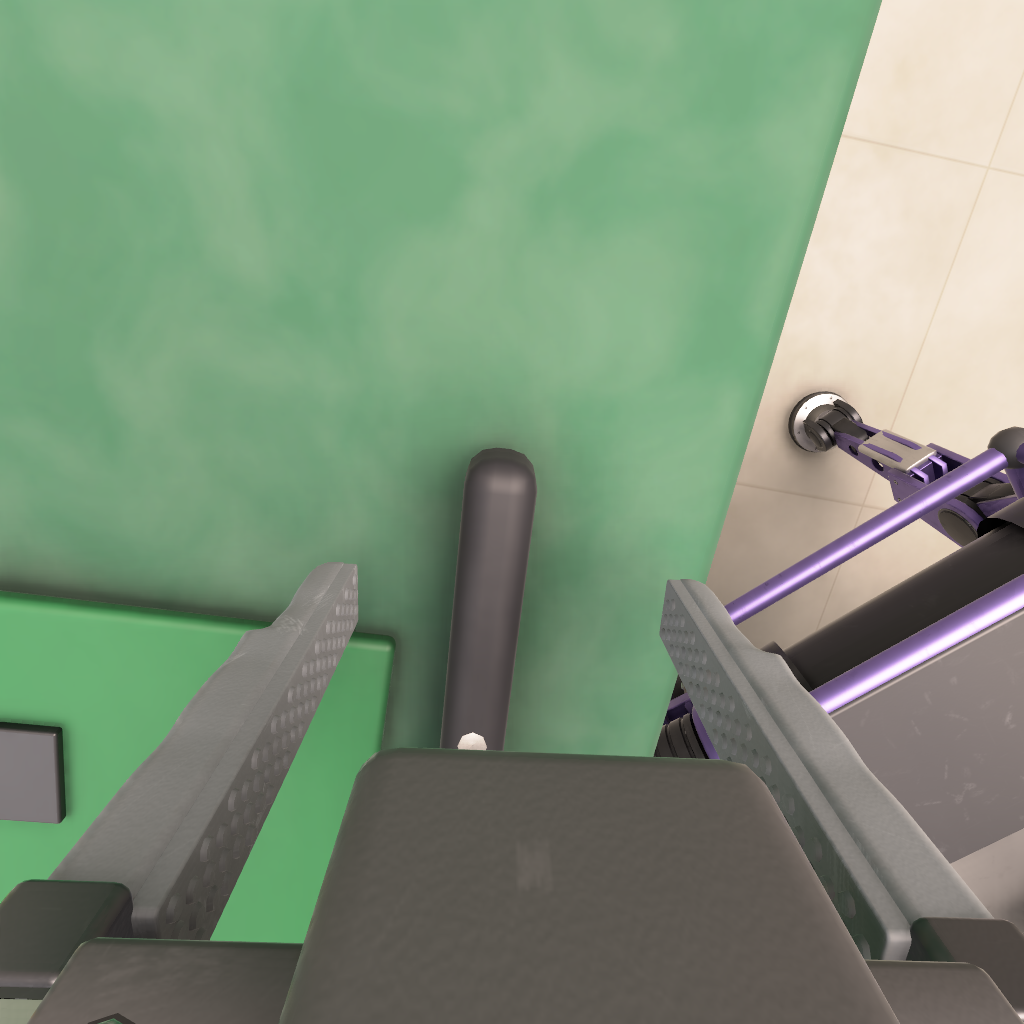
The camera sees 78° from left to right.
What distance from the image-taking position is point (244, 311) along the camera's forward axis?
174mm

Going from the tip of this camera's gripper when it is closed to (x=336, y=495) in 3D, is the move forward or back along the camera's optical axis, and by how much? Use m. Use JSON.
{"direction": "forward", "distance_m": 0.024}

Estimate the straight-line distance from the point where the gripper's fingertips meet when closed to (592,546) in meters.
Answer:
0.042

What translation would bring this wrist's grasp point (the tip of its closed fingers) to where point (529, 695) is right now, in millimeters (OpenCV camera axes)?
(6, 39, 47)

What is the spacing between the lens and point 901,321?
0.932m

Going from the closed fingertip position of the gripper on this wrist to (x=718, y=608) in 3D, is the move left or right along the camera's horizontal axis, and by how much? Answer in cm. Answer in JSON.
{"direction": "right", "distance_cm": 4.9}

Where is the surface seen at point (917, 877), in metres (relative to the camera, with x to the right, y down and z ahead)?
(0.050, 0.045, 0.077)

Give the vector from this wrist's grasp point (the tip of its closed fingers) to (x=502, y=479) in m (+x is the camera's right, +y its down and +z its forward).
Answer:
(-0.002, -0.032, -0.005)

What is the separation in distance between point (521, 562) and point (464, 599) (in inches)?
0.75

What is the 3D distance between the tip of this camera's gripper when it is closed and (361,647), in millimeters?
60

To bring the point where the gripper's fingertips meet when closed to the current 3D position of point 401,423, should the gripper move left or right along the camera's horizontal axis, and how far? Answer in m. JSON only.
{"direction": "left", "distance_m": 0.032}

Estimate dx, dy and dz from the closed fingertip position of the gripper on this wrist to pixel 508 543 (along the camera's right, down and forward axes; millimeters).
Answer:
(-1, -15, 0)

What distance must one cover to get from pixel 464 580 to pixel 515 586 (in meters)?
0.014

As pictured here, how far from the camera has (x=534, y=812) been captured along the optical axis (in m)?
0.042

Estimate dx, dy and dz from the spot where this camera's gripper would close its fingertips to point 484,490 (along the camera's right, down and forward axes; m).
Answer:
(-0.007, -0.029, -0.004)

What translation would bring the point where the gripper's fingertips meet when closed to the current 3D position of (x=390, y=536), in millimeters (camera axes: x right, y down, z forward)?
(-38, -16, 28)

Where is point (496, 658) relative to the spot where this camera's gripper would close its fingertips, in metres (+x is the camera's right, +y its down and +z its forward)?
(-0.004, 0.018, 0.011)

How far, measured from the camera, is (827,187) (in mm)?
874

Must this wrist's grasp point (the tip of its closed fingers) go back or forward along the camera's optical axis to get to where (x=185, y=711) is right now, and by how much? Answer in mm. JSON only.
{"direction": "back", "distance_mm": 67}

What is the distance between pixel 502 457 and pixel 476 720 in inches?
3.07
